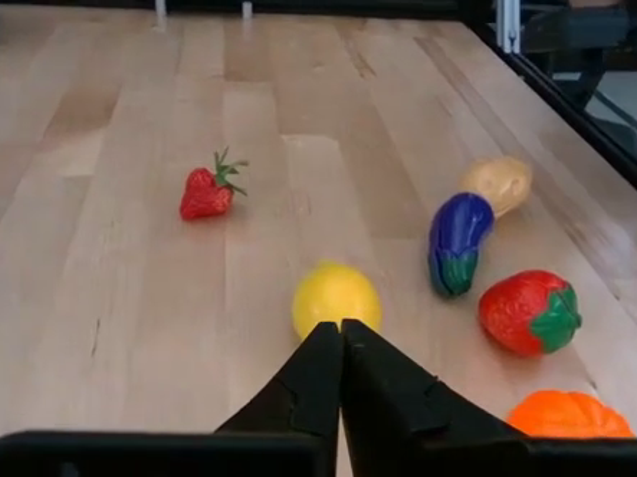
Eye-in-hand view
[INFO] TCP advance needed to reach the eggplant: 17.1 cm
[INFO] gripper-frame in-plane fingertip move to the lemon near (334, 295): Right by 1.0 cm; down by 3.2 cm
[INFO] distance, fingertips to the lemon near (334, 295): 10.6 cm
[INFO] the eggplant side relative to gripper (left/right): Right
